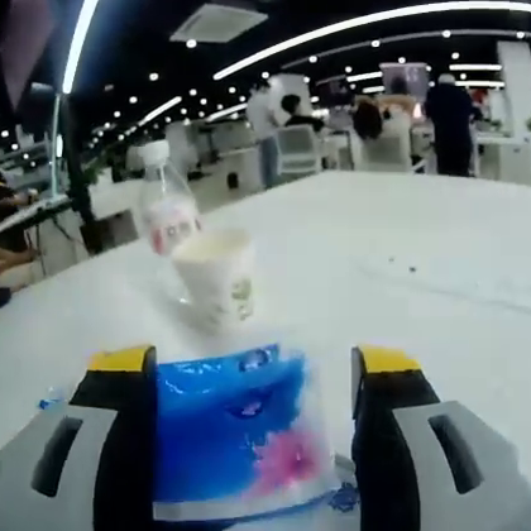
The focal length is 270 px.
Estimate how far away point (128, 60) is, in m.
3.180
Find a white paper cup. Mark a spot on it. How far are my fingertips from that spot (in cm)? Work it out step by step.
Where the fingertips would meet: at (274, 342), depth ≈ 12.8 cm
White paper cup: at (214, 262), depth ≈ 19.5 cm
Forward = object depth - fingertip depth = 19.5 - 12.8 = 6.7 cm
Right of the fingertips ≈ -3.9 cm
Down from the fingertips ≈ -3.3 cm
Distance = sqrt(forward^2 + right^2 + down^2) = sqrt(6.7^2 + (-3.9)^2 + (-3.3)^2) = 8.4 cm
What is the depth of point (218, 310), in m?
0.210
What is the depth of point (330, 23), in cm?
297.9
